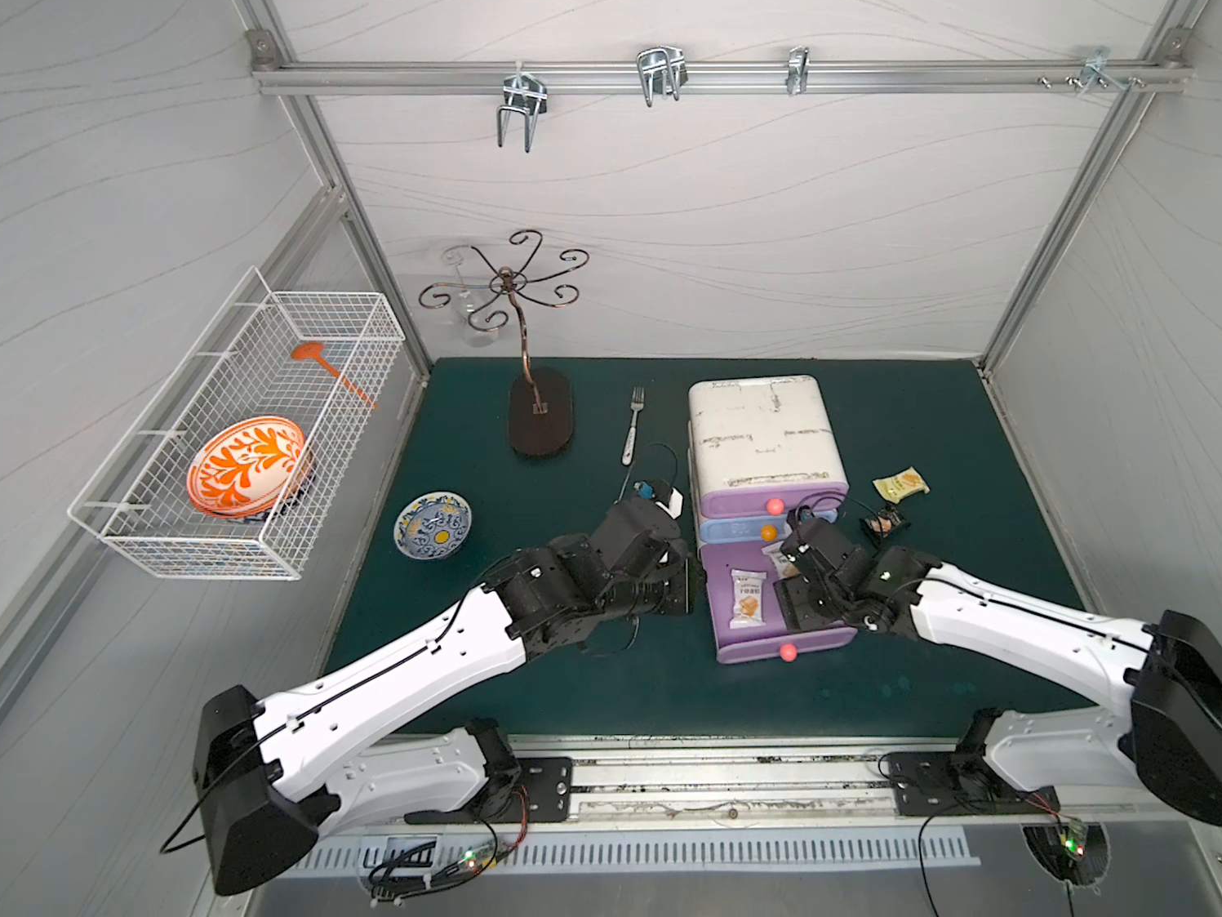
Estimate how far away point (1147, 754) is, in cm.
43.8
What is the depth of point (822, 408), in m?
0.879
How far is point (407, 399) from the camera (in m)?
1.207
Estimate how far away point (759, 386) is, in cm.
88.0
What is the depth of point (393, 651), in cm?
45.5
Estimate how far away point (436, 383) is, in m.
1.199
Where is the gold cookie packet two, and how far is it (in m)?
(895, 488), 1.031 m
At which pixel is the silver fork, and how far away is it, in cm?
(637, 401), 116.2 cm
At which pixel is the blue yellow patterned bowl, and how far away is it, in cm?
(433, 525), 97.5 cm
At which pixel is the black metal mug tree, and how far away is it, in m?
(539, 408), 1.129 m
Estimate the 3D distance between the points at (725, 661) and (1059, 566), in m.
0.570
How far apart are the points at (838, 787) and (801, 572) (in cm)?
32.2
